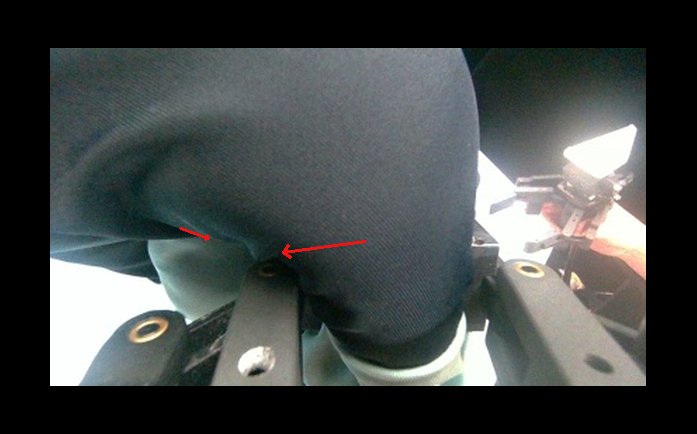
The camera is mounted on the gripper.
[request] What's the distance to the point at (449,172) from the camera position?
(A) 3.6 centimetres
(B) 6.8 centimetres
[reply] (B) 6.8 centimetres
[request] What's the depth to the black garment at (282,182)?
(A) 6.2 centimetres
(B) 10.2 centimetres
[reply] (A) 6.2 centimetres
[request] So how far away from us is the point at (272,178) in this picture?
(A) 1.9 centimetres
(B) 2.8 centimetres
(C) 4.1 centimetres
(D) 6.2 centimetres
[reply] (D) 6.2 centimetres
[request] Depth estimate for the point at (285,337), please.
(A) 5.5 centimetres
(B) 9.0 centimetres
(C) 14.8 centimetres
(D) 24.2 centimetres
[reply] (A) 5.5 centimetres
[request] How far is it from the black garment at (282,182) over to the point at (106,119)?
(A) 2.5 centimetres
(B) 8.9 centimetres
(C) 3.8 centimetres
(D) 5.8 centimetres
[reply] (C) 3.8 centimetres
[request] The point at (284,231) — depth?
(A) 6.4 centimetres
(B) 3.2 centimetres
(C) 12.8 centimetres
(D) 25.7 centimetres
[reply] (A) 6.4 centimetres
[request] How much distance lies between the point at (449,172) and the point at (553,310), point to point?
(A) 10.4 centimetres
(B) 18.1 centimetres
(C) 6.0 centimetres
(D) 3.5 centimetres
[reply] (D) 3.5 centimetres
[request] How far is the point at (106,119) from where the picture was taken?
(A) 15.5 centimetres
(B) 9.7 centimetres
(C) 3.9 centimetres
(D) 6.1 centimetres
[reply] (D) 6.1 centimetres
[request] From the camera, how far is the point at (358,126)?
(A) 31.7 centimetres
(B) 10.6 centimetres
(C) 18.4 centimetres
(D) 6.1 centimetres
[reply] (D) 6.1 centimetres
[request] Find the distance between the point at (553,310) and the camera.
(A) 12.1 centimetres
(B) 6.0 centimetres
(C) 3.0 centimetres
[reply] (B) 6.0 centimetres
